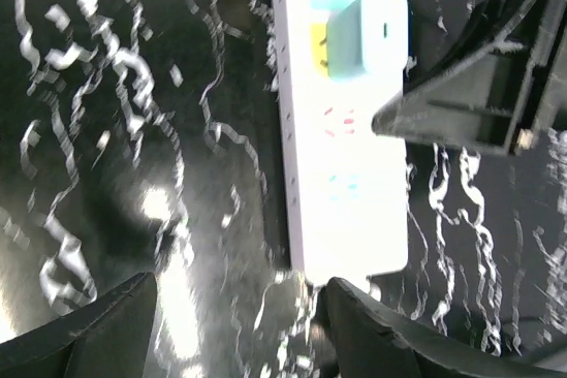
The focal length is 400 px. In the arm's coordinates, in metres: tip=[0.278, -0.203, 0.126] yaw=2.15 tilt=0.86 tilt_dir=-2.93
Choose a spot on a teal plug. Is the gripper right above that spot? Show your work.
Teal plug: at (368, 32)
Going straight down, the gripper lands at: (172, 252)
Gap right in the picture ≈ 0.086 m
Gap up in the picture ≈ 0.122 m
Picture right, in the arm's axes = (cos(yaw), sin(yaw)) = (cos(2.15), sin(2.15)) = (-0.547, 0.837)
Picture up, in the arm's axes = (-sin(yaw), cos(yaw)) = (-0.837, -0.547)
Move = gap right * picture right + gap up * picture up = 0.086 * (-0.547, 0.837) + 0.122 * (-0.837, -0.547) = (-0.149, 0.005) m
Goal = tip + move = (0.278, -0.203) + (-0.149, 0.005) = (0.129, -0.198) m
Distance to move = sqrt((-0.149)^2 + 0.005^2) = 0.149 m
Lined up (within 0.02 m)? 0.149 >= 0.02, so no
